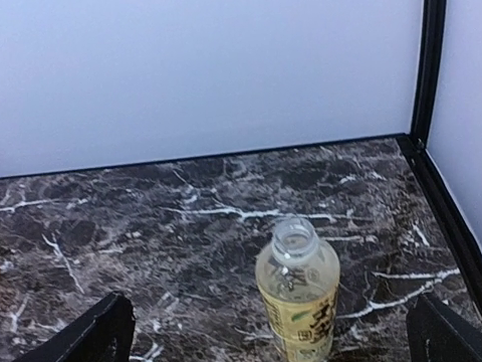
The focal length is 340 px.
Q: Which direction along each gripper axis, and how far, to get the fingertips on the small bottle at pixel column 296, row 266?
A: Right by 1.6 cm, down by 7.8 cm, forward by 9.6 cm.
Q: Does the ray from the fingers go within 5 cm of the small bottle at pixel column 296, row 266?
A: No.
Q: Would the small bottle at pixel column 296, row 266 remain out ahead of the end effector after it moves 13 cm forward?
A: No.
